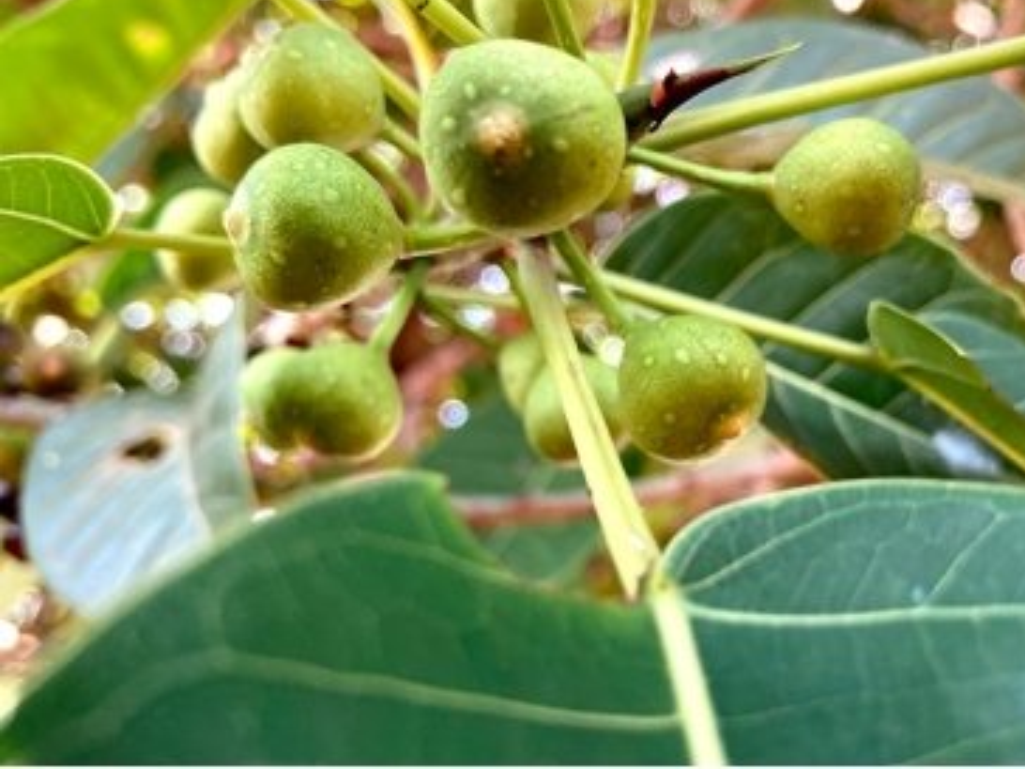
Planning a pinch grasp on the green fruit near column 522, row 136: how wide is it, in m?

0.014 m

